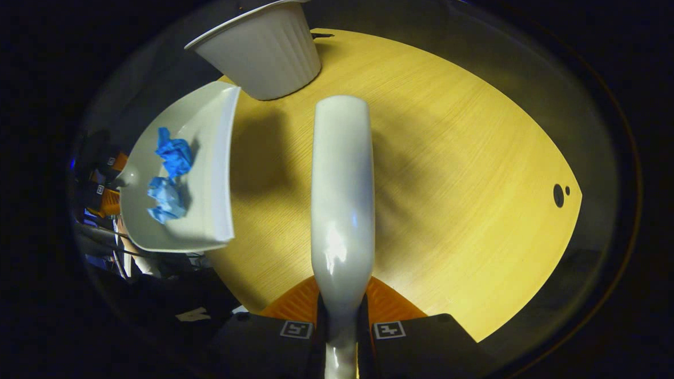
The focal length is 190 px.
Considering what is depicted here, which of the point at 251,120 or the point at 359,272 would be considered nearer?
the point at 359,272

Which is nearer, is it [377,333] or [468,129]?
[377,333]

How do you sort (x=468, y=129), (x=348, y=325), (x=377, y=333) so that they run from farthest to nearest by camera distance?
(x=468, y=129) → (x=348, y=325) → (x=377, y=333)

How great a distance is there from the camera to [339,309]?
0.269 feet

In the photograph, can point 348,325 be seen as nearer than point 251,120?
Yes

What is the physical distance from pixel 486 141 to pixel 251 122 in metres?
0.351

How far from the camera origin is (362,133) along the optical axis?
9.6 centimetres

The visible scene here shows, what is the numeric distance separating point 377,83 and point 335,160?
8.22 inches

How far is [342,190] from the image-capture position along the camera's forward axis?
0.288ft

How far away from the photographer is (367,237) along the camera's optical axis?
0.086 m

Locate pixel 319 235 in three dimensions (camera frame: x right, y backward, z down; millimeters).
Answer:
(-9, -86, 25)

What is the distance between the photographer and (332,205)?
0.087m

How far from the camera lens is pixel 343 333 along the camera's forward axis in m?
0.077

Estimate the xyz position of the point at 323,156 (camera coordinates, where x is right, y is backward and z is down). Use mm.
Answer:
(-7, -93, -19)

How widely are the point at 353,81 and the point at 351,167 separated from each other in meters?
0.211

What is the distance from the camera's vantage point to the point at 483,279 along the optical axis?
0.581 ft

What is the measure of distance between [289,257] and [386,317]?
0.573ft

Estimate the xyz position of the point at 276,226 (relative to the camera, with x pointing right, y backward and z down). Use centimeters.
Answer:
(-7.8, -22.3, 5.4)

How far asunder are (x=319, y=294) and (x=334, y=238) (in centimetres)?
5.1

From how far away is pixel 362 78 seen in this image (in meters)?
0.218

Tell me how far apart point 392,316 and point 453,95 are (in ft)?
1.019

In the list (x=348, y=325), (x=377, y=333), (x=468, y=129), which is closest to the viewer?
(x=377, y=333)

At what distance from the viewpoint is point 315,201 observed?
3.54 inches
